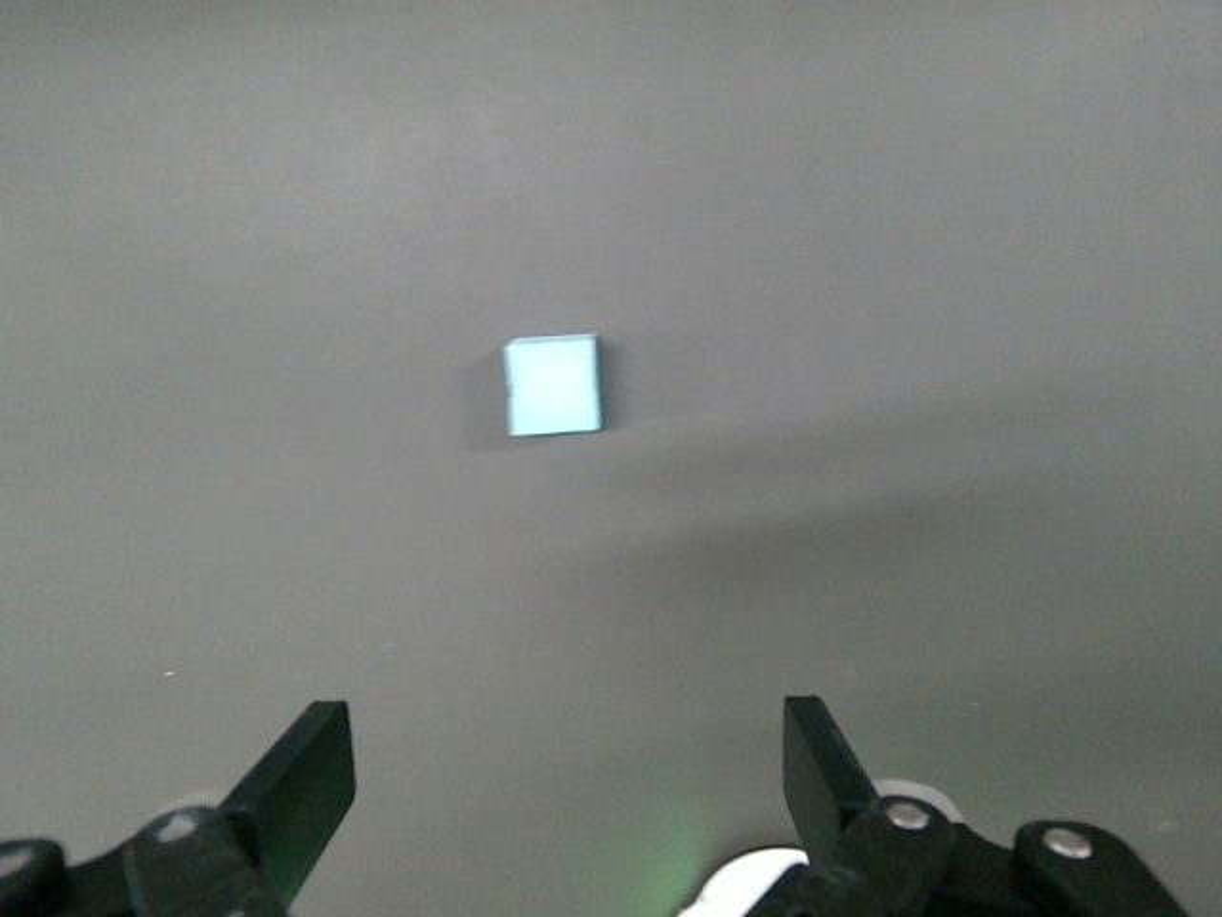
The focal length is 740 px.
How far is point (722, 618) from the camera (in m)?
0.608
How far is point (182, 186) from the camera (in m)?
0.518
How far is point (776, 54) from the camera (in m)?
0.506
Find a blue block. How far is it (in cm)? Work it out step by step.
Position in the image: (548, 371)
Endpoints: (550, 337), (555, 433)
Span in pixels = √((555 - 550)² + (433 - 337)²) = 96 px
True span ≈ 6.5 cm
Distance = focal length · true span / span in pixels = 740 · 6.5 / 96 = 50.1 cm
